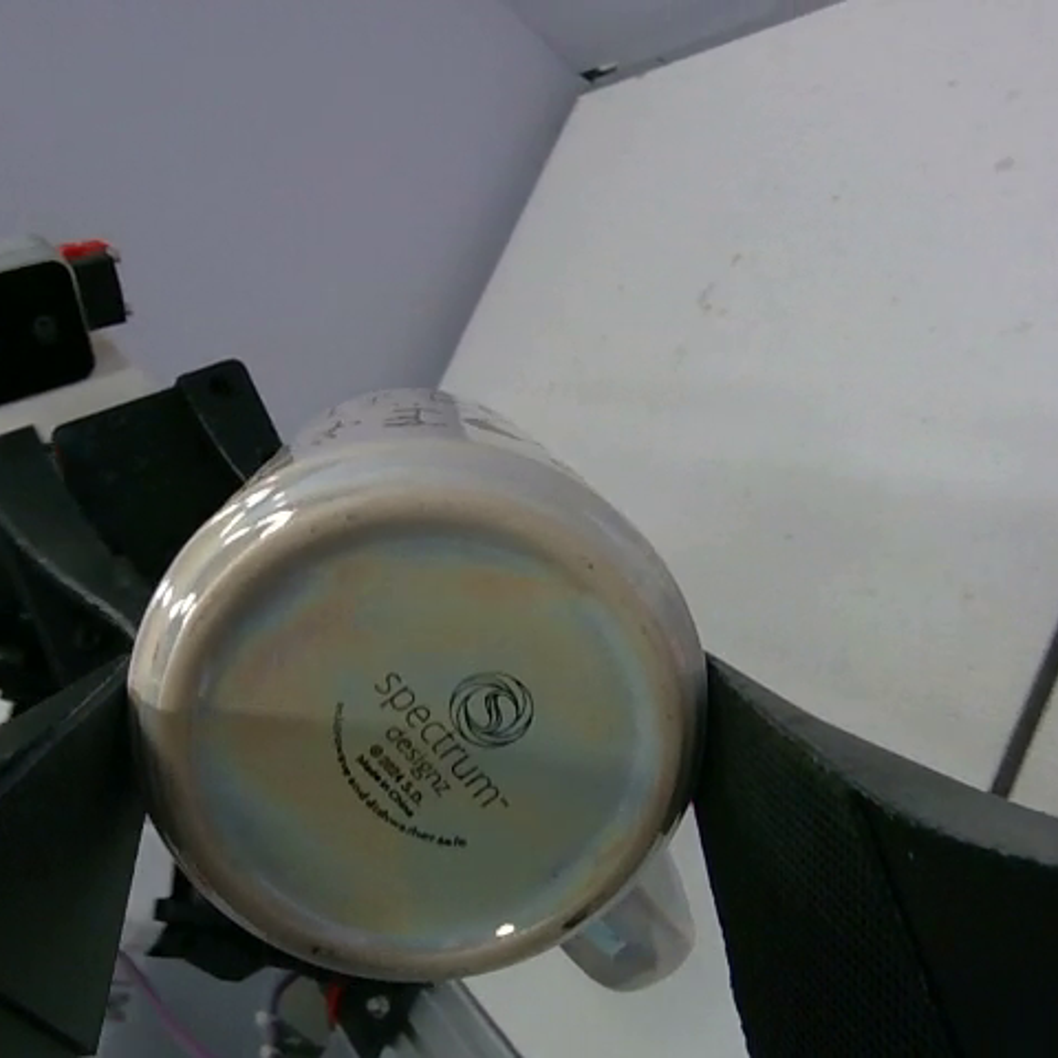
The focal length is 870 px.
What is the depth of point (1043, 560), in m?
0.36
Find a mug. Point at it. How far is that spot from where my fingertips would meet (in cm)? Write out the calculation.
Where the fingertips would meet: pixel (417, 647), depth ≈ 14.9 cm
Mug: pixel (419, 666), depth ≈ 11.6 cm
Ahead = object depth − fingertip depth = 11.6 − 14.9 = -3.3 cm
Right of the fingertips ≈ 0.1 cm
Down from the fingertips ≈ -0.1 cm
Total distance = √(ahead² + right² + down²) = √((-3.3)² + 0.1² + (-0.1)²) = 3.3 cm
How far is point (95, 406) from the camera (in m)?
0.26
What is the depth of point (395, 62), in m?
0.79
